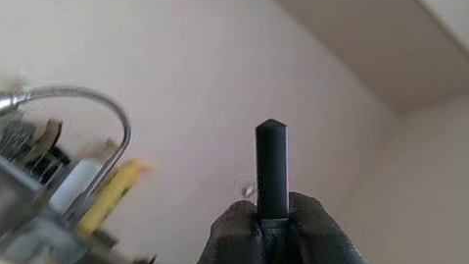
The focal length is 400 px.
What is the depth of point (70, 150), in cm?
90.7
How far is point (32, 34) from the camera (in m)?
0.88
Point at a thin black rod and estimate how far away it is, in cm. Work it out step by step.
Location: (272, 175)
Edges: (271, 119), (272, 219)
Span in pixels = sqrt((272 - 271)**2 + (219 - 119)**2) = 100 px
Real span ~ 2.1 cm
Depth = focal length * real span / span in pixels = 400 * 2.1 / 100 = 8.4 cm
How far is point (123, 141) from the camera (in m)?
0.92
